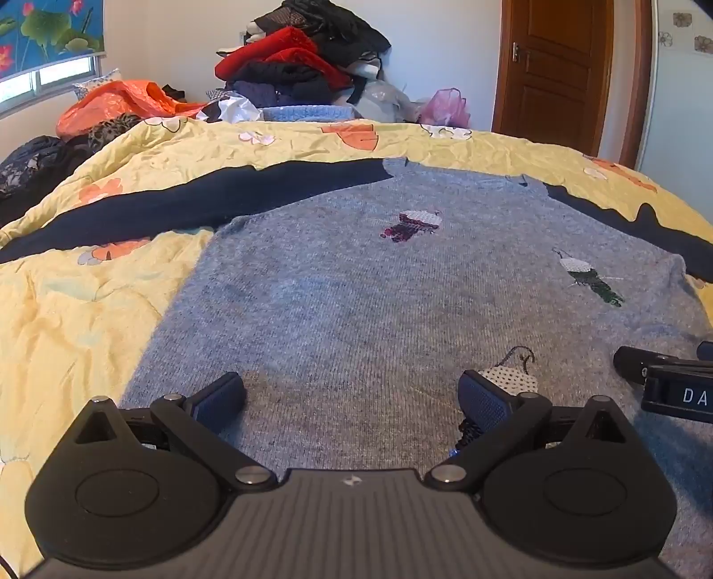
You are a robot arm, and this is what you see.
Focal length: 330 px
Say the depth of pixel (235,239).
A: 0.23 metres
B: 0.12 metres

A

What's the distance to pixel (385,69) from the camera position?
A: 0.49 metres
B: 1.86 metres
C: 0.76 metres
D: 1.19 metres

B

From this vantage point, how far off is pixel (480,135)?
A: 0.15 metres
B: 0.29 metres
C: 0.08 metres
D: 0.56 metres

D

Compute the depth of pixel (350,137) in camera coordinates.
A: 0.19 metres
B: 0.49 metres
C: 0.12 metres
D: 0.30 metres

B

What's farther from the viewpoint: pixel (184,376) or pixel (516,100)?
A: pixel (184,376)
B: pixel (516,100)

B

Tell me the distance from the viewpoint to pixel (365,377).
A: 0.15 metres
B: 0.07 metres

A

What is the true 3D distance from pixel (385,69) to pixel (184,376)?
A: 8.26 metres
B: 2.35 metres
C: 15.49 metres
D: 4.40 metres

B

